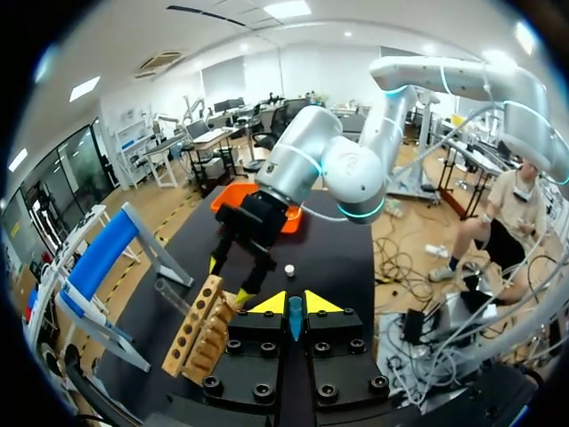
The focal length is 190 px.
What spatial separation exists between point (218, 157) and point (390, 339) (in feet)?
9.937

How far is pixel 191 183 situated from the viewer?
2.861 m

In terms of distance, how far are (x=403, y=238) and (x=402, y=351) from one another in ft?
3.399

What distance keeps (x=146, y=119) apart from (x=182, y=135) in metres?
2.041

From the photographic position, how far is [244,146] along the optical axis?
3936mm

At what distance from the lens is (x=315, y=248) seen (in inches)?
20.55

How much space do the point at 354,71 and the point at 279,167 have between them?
16.500 ft

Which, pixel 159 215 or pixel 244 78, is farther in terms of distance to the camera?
pixel 244 78

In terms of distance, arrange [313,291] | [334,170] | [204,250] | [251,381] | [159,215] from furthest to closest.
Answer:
[159,215] > [204,250] > [313,291] > [334,170] > [251,381]

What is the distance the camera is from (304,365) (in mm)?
277

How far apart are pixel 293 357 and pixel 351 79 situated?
5.238m

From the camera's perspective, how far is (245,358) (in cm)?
6.8

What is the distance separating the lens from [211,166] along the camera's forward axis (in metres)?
2.511

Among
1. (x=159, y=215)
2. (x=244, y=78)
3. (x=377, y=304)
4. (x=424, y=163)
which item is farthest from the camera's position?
(x=244, y=78)

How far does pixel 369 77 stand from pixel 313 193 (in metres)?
4.767

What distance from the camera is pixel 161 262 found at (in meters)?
0.531

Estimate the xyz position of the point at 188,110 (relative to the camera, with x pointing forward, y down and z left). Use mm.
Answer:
(2469, -1678, 1580)

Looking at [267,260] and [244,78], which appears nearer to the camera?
[267,260]

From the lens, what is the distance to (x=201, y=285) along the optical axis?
456 mm

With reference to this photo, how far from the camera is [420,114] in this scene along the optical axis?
321.7cm

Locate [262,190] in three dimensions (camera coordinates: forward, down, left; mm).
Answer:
(322, -40, 38)

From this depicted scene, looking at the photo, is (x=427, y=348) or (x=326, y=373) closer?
(x=326, y=373)

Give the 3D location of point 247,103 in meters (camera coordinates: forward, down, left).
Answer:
(4.888, -3.262, 1.116)
